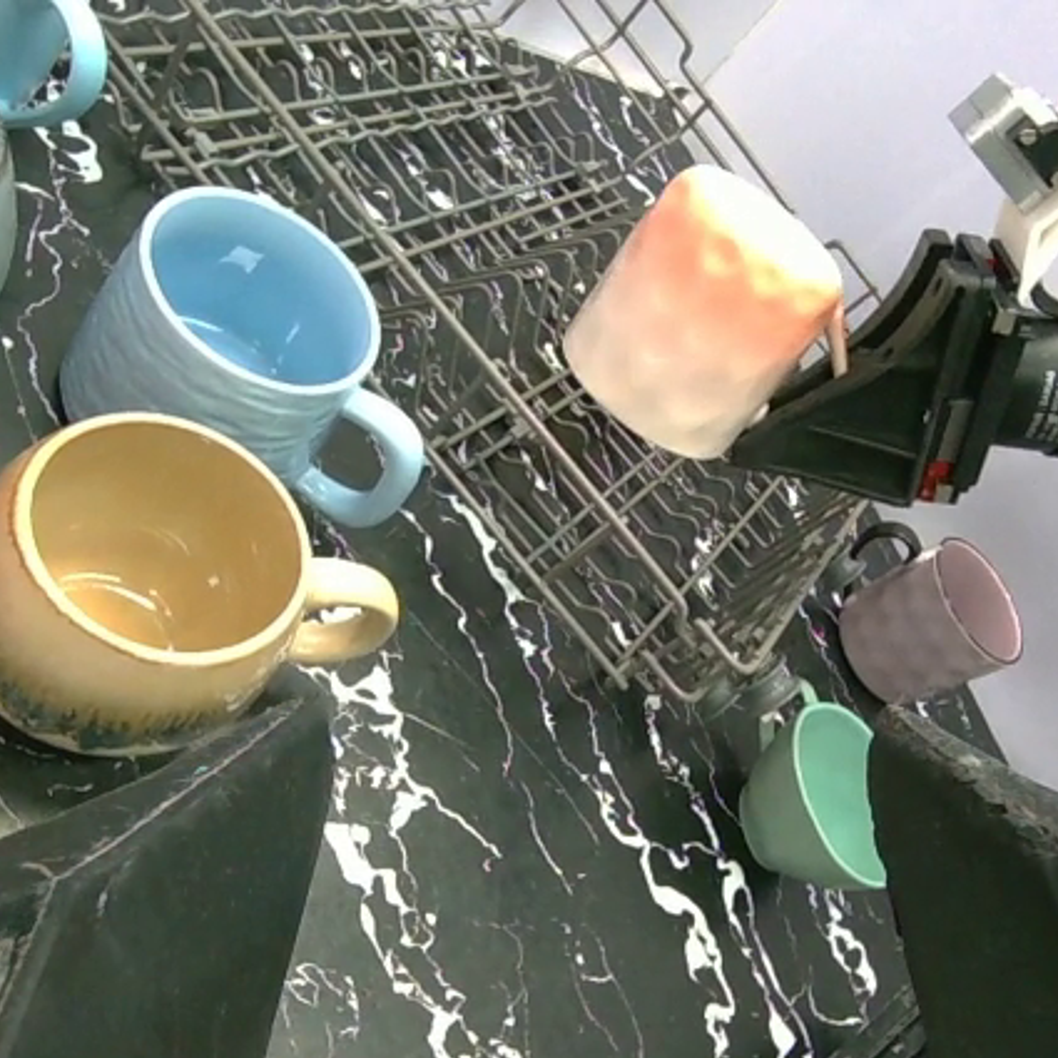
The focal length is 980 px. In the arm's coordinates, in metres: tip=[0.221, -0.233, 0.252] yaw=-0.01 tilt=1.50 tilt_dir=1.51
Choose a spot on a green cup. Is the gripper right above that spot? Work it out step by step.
Green cup: pixel (787, 810)
Going straight down, the gripper lands at: (115, 1003)
Error right in the image: about 0.265 m
Error up in the image: about 0.121 m
Image right, in the arm's axes = (cos(yaw), sin(yaw)) = (cos(-0.01), sin(-0.01)) = (1.000, -0.010)
Image up, in the arm's axes = (-sin(yaw), cos(yaw)) = (0.010, 1.000)
Move = error right * image right + error up * image up = 0.265 * (1.000, -0.010) + 0.121 * (0.010, 1.000) = (0.266, 0.118) m
Goal = tip + move = (0.221, -0.233) + (0.266, 0.118) = (0.487, -0.115) m
Length of the move = sqrt(0.266^2 + 0.118^2) = 0.291 m
Lined up (within 0.02 m)? 0.291 >= 0.02, so no
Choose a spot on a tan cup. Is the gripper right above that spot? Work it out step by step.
Tan cup: pixel (135, 583)
Going straight down, the gripper lands at: (115, 1003)
Error right in the image: about -0.036 m (as if seen from straight overhead; perspective puts the point's pixel right of the landing spot)
Error up in the image: about 0.134 m
Image right, in the arm's axes = (cos(yaw), sin(yaw)) = (cos(-0.01), sin(-0.01)) = (1.000, -0.010)
Image up, in the arm's axes = (-sin(yaw), cos(yaw)) = (0.010, 1.000)
Move = error right * image right + error up * image up = -0.036 * (1.000, -0.010) + 0.134 * (0.010, 1.000) = (-0.035, 0.134) m
Goal = tip + move = (0.221, -0.233) + (-0.035, 0.134) = (0.186, -0.099) m
Length of the move = sqrt((-0.035)^2 + 0.134^2) = 0.138 m
Lined up (within 0.02 m)? 0.138 >= 0.02, so no
